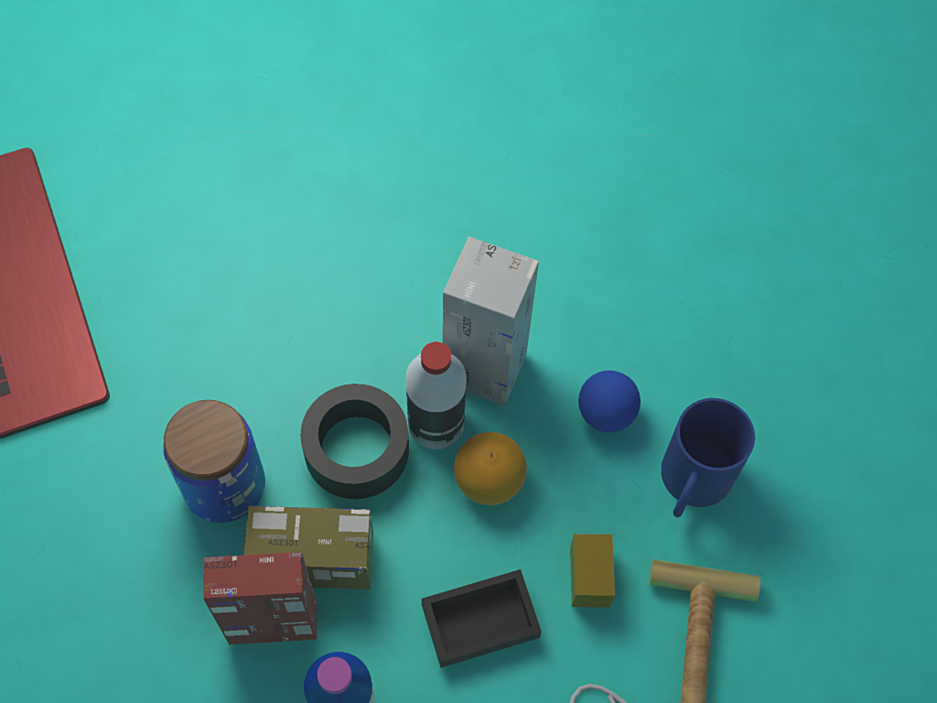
> When you look at this picture and think about how far things are from the camera, which would you say is nearer, the bottle near <436, 396> or the surface at <190, 222>?
I'd say the bottle near <436, 396>.
> Give me the range from the camera to the surface at <224, 570>. I need it in meters.
Maybe 1.26m.
> Distance between the block near <592, 570> and the bottle near <436, 396> please
I need it in meters.
About 0.24m apart.
> How far off is the ball near <609, 401> from the surface at <224, 570> in meters?
I'd say 0.44m.
> How far is the ball near <609, 401> from me, looking through this camera in meters?
1.46m, roughly.
> Please compare the surface at <458, 139> and the block near <592, 570> and say which is nearer to the camera.
The block near <592, 570>, I think.
> Range to the surface at <191, 621> in meters?
Close to 1.41m.
> Work out how far the surface at <435, 266> is from the camera's viewpoint. I need it in meters.
1.60m, roughly.
